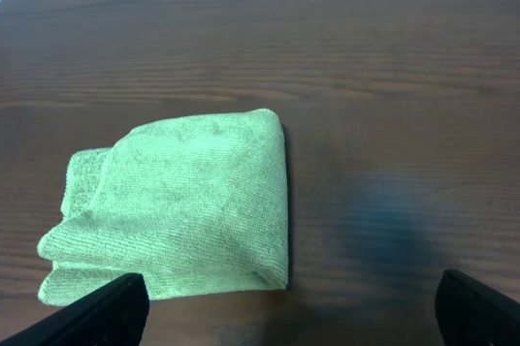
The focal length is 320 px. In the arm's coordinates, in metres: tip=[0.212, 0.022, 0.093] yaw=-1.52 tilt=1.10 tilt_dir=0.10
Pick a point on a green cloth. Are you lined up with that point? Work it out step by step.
Green cloth: at (174, 204)
Going straight down, the gripper lands at: (300, 342)
Error right in the picture ≈ -0.074 m
Error up in the picture ≈ 0.070 m
Picture right, in the arm's axes = (cos(yaw), sin(yaw)) = (cos(-1.52), sin(-1.52)) = (0.051, -0.999)
Picture up, in the arm's axes = (-sin(yaw), cos(yaw)) = (0.999, 0.051)
Move = error right × picture right + error up × picture up = -0.074 × (0.051, -0.999) + 0.070 × (0.999, 0.051) = (0.066, 0.077) m
Goal = tip + move = (0.212, 0.022) + (0.066, 0.077) = (0.278, 0.099) m
Distance to move = √(0.066² + 0.077²) = 0.101 m
Lined up (within 0.02 m)? 0.101 ≥ 0.02, so no
